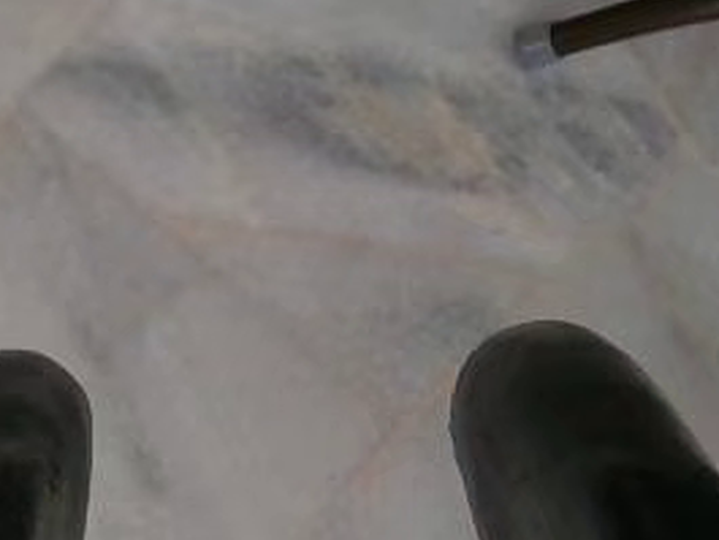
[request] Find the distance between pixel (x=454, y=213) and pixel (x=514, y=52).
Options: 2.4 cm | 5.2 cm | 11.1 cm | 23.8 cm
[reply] 11.1 cm
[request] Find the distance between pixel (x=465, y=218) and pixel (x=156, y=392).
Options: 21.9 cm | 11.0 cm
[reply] 21.9 cm
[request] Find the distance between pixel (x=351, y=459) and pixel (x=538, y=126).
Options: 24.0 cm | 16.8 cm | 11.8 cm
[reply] 24.0 cm
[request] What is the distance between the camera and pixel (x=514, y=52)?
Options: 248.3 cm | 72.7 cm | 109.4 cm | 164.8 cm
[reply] 72.7 cm
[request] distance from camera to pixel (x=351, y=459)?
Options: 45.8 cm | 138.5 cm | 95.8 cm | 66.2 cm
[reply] 66.2 cm
